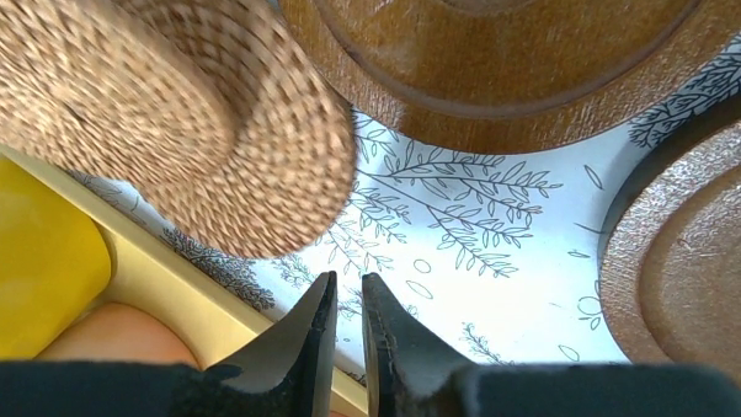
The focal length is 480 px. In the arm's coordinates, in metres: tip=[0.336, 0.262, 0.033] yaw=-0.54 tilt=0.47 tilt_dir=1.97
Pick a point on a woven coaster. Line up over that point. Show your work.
Woven coaster: at (282, 183)
Spot straight below the gripper: (378, 233)
Offset right in the picture ≈ -0.031 m
Offset up in the picture ≈ 0.019 m
Picture right, in the arm's axes = (cos(yaw), sin(yaw)) = (cos(-0.54), sin(-0.54)) = (0.858, -0.514)
Picture up, in the arm's axes = (-sin(yaw), cos(yaw)) = (0.514, 0.858)
Move = offset right × picture right + offset up × picture up = -0.031 × (0.858, -0.514) + 0.019 × (0.514, 0.858) = (-0.017, 0.032) m
Goal = tip + move = (0.336, 0.262) + (-0.017, 0.032) = (0.319, 0.294) m
Distance to move = √((-0.017)² + 0.032²) = 0.036 m
Lined up to begin with (within 0.02 m)? 0.036 ≥ 0.02, so no
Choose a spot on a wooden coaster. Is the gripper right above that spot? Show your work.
Wooden coaster: at (510, 35)
Spot straight below the gripper: (378, 233)
Offset right in the picture ≈ 0.033 m
Offset up in the picture ≈ 0.073 m
Picture right, in the arm's axes = (cos(yaw), sin(yaw)) = (cos(-0.54), sin(-0.54)) = (0.858, -0.514)
Picture up, in the arm's axes = (-sin(yaw), cos(yaw)) = (0.514, 0.858)
Move = offset right × picture right + offset up × picture up = 0.033 × (0.858, -0.514) + 0.073 × (0.514, 0.858) = (0.066, 0.046) m
Goal = tip + move = (0.336, 0.262) + (0.066, 0.046) = (0.402, 0.308) m
Distance to move = √(0.066² + 0.046²) = 0.080 m
Lined up (within 0.02 m)? 0.080 ≥ 0.02, so no
